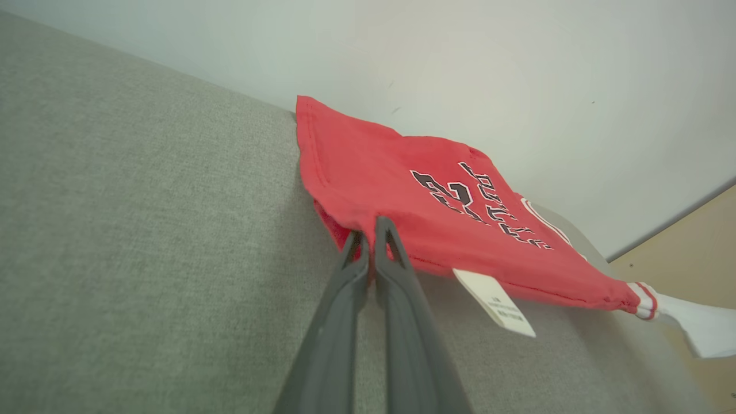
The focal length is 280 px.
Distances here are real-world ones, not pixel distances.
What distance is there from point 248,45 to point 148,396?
420 mm

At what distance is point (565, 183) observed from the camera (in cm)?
72.8

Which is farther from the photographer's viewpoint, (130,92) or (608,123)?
(608,123)

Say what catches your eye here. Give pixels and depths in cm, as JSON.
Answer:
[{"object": "pale wall", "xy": [517, 69], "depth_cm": 47.4}]

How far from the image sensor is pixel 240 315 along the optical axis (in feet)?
0.407

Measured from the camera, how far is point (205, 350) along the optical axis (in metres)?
0.109

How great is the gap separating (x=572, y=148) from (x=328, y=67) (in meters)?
0.596

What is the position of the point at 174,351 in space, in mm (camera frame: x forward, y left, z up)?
(104, 76, -52)

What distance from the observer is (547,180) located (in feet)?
2.318

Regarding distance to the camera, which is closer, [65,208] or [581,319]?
[65,208]

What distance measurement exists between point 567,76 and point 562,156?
212 mm

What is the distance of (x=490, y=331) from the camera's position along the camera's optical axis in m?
0.204

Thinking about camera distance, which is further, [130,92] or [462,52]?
[462,52]

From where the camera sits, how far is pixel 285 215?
0.576 ft

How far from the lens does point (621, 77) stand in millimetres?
528

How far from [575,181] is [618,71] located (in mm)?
296

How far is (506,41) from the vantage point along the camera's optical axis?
1.434 feet

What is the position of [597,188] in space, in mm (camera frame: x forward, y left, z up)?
(774, -663, 86)
